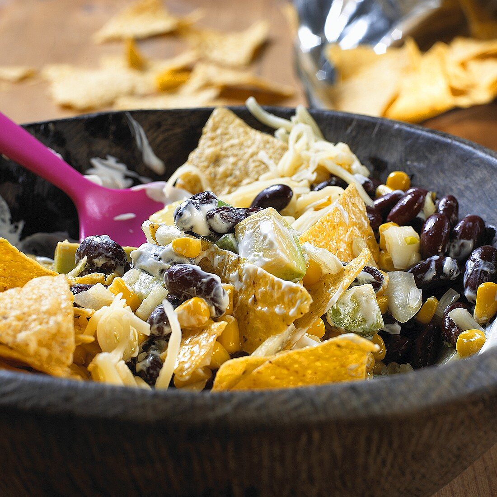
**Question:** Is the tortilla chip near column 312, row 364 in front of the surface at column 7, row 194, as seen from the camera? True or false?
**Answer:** True.

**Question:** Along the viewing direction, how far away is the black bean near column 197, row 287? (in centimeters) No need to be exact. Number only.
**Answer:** 21

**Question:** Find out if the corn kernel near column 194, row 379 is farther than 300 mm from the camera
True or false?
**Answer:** False.

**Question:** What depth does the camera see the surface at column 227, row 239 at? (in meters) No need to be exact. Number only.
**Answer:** 0.23

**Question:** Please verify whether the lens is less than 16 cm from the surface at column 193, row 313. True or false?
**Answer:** False.

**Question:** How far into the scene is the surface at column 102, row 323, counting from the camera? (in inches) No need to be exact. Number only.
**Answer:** 8

